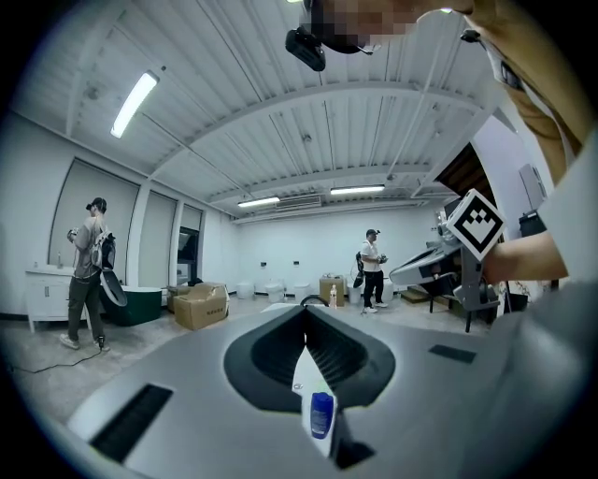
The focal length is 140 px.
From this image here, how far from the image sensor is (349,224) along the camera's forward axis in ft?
12.946

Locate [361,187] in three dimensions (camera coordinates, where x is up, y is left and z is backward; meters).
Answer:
(1.055, -1.235, -2.710)

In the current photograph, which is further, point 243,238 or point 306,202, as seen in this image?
point 243,238

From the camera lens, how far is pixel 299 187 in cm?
335.0

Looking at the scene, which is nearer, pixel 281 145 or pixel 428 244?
pixel 281 145

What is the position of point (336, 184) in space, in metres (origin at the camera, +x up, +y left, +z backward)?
(1.297, -0.851, -3.234)

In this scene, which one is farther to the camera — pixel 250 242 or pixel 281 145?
pixel 250 242

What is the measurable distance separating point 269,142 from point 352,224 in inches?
118.97

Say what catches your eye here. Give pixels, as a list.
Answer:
- bottle (320, 415)

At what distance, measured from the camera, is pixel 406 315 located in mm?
2004

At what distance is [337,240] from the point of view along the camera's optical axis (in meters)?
3.967

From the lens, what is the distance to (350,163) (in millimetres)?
2463

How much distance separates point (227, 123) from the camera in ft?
4.344

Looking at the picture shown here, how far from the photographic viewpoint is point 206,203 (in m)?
3.355

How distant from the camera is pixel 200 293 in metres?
2.088

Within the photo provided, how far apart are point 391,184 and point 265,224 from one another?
12.589ft

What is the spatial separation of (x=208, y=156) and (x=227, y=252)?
3.010 m

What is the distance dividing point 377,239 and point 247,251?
4130 millimetres
